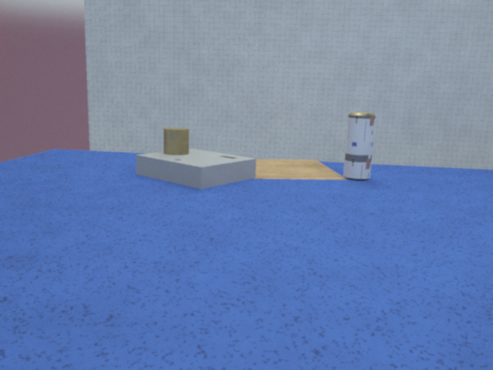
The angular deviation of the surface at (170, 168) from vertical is 0°.
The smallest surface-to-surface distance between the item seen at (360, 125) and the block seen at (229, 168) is 0.183 meters.
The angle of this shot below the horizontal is 12°.
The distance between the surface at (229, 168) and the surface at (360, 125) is 0.272 meters.
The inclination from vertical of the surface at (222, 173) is 0°.
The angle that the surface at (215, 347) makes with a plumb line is 90°.
